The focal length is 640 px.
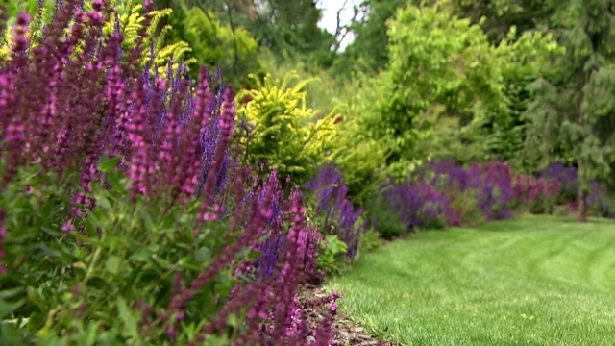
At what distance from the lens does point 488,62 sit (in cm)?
1270

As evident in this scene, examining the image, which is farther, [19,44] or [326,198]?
[326,198]

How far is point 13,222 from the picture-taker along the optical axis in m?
1.72

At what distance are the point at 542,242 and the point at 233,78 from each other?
639 cm

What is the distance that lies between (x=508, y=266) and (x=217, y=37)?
22.5 ft

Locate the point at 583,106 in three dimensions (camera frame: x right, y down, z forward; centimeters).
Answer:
(667, -161, 1549)

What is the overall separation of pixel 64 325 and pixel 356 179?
8.55 meters

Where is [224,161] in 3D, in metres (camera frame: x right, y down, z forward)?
(-0.48, -0.06, 3.74)

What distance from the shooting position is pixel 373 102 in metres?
13.2

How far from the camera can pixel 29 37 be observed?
3.59 meters

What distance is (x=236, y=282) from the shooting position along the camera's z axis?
1.89 meters

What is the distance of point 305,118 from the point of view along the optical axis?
25.2 ft

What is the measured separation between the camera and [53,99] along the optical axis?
194 centimetres

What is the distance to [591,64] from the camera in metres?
15.1

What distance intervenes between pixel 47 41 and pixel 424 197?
37.3ft

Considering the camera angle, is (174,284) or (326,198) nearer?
(174,284)

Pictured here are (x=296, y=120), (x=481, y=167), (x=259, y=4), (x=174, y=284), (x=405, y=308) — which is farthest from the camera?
(x=481, y=167)

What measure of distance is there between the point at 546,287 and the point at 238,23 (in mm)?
17721

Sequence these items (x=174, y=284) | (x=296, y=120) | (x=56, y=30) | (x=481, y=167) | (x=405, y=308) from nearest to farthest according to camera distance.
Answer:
(x=174, y=284), (x=56, y=30), (x=405, y=308), (x=296, y=120), (x=481, y=167)

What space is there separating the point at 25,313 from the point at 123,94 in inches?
30.4

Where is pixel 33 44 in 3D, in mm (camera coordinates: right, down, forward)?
(-1625, -760, 3799)

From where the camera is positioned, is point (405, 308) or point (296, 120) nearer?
point (405, 308)

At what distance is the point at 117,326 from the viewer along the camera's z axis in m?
1.61
